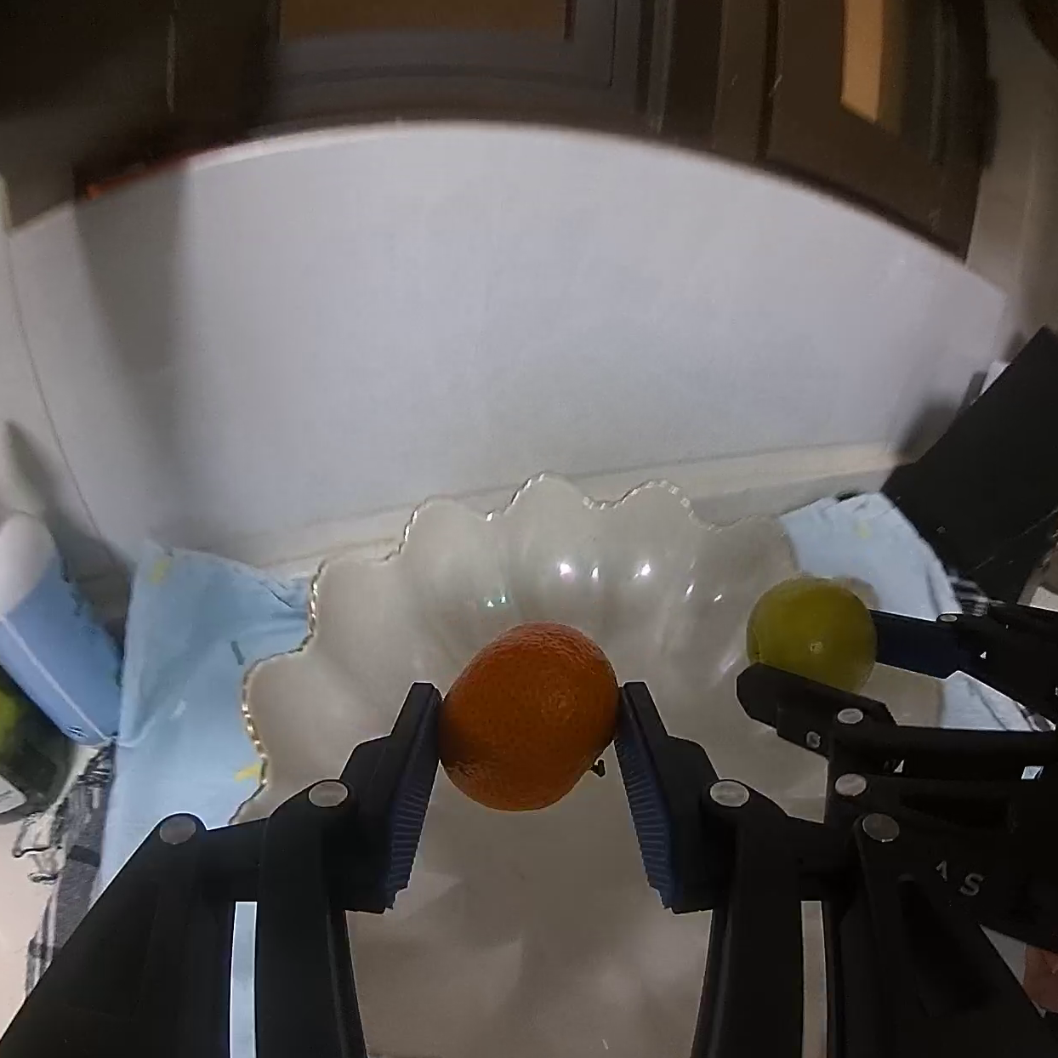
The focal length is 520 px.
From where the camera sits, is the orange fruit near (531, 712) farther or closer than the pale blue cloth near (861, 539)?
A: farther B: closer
B
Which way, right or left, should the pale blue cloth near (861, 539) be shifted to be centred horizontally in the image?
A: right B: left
B
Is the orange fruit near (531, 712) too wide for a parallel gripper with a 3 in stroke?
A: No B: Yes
A
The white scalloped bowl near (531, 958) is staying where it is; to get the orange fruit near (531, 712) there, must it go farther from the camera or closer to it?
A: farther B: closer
A
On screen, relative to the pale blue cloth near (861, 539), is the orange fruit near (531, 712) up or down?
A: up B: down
B
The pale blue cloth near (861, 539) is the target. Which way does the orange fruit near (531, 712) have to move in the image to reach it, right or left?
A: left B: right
B
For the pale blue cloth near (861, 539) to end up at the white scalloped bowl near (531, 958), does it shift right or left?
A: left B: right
A
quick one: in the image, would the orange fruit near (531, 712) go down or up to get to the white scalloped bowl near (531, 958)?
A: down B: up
A
